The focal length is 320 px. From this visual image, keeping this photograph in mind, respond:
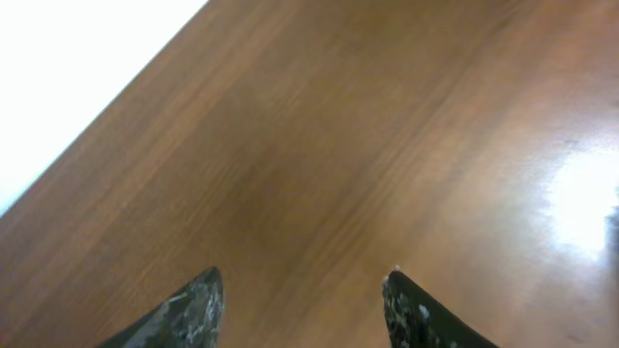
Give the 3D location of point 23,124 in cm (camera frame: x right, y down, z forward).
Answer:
(-37.1, -6.5, 40.2)

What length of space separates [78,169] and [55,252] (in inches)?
4.63

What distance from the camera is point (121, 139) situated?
18.02 inches

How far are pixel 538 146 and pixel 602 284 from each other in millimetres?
157

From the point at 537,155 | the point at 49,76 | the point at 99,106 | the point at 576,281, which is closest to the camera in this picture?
the point at 576,281

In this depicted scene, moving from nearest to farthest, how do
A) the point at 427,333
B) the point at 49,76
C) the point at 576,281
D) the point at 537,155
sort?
the point at 427,333 → the point at 576,281 → the point at 537,155 → the point at 49,76

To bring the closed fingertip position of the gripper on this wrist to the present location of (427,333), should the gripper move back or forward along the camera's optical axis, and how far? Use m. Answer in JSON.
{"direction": "back", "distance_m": 0.027}

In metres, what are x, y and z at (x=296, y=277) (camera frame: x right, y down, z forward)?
(-0.016, 0.118, 0.360)

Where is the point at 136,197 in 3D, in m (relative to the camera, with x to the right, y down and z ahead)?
(-0.235, 0.031, 0.424)

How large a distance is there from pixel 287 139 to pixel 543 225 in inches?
12.32

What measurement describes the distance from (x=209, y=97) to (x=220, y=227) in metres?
0.20

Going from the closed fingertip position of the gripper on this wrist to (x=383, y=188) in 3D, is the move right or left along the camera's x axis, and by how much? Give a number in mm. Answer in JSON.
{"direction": "right", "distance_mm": 89}

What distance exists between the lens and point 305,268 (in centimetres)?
36.2

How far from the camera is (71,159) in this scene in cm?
45.9

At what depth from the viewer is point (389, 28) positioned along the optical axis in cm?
45.4

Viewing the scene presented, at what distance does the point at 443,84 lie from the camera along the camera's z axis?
0.41m

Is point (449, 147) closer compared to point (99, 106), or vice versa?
point (449, 147)

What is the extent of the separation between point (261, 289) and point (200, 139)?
0.721 ft

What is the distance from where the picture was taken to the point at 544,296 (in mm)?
320

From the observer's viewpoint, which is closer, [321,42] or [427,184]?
[427,184]

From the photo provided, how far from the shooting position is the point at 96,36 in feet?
1.36

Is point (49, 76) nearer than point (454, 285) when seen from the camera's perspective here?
No

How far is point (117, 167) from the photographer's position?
0.44m

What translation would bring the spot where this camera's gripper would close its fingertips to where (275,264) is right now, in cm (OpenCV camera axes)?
(-4.0, 7.2, 27.3)

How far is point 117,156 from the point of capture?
449 millimetres

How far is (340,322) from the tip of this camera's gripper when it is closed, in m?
0.28

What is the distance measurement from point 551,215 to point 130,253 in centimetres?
50.3
